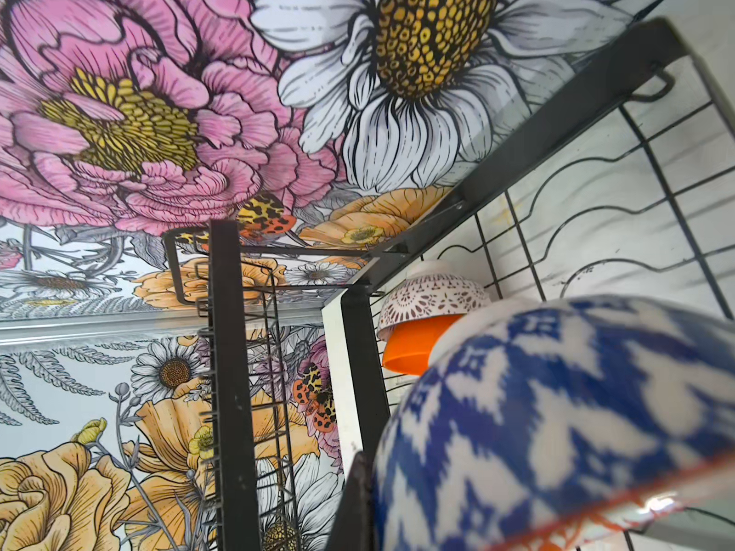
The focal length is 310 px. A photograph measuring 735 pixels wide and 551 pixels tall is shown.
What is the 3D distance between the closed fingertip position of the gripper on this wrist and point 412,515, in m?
0.04

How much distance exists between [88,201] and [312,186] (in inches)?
8.07

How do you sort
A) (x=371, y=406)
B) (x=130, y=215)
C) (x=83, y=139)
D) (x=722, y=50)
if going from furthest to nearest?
(x=371, y=406) > (x=130, y=215) > (x=83, y=139) > (x=722, y=50)

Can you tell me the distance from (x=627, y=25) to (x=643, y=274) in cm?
17.2

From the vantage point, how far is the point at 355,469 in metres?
0.08

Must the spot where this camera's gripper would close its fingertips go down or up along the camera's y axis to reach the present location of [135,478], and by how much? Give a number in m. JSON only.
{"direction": "down", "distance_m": 0.281}

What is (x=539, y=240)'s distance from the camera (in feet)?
0.79

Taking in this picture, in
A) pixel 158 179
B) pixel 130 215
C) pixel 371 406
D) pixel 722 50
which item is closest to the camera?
pixel 722 50

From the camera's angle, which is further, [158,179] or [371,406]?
[371,406]

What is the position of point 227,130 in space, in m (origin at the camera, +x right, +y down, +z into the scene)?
(-0.109, -0.105, 0.253)

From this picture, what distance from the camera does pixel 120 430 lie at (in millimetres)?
560

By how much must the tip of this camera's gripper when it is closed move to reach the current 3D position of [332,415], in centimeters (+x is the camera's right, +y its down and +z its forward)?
(-8.6, 26.0, 63.9)

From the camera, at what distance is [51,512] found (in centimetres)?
49.1

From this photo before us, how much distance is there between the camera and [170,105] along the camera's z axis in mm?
227

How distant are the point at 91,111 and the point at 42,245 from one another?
0.23 meters

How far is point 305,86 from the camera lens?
228mm

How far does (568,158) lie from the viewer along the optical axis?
223 millimetres

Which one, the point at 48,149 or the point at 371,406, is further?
the point at 371,406

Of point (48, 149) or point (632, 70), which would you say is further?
point (48, 149)

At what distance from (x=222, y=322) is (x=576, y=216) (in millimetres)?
248

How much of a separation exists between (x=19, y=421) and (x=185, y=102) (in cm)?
61.7

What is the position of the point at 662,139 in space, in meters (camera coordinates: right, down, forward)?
(0.172, -0.074, 0.176)

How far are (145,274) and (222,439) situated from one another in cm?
39.9

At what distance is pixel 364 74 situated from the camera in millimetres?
226

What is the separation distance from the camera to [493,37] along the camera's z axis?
0.21 meters

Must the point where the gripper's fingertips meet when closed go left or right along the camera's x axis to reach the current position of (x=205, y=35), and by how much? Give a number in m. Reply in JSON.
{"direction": "left", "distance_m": 0.096}

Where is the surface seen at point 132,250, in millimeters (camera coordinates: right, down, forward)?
(-289, -28, 398)
